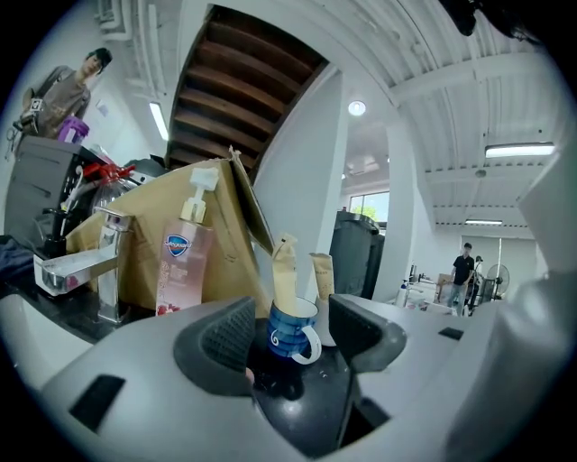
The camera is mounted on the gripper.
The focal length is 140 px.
Q1. Distance from the blue cup at pixel [293, 329] to the surface at [246, 160]? Give it in cm.
A1. about 190.9 cm

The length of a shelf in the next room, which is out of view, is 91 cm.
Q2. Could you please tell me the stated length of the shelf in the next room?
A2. The shelf's stated length is 91 cm.

Q3. Say the depth of the point at pixel [285, 268]. Give it in cm.
A3. about 18.6 cm

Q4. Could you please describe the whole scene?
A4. A wide-angle view shows a gripper reaching towards a blue patterned mug, with a pink pump bottle, a cardboard box and a silver tap nearby. Behind them is a bright white room with a wooden staircase overhead, dark bins and ceiling lights. A person in dark clothing stands in the background near a fan.

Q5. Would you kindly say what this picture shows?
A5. It shows a gripper close to a blue mug on a surface beside a sink, with a pink pump bottle, a cardboard box and a white room in the background.

Q6. What's the spatial distance between the surface at [330, 215] and the point at pixel [285, 268]? Give it in cm.
A6. about 54.5 cm

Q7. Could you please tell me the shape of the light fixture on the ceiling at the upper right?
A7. Long and rectangular.

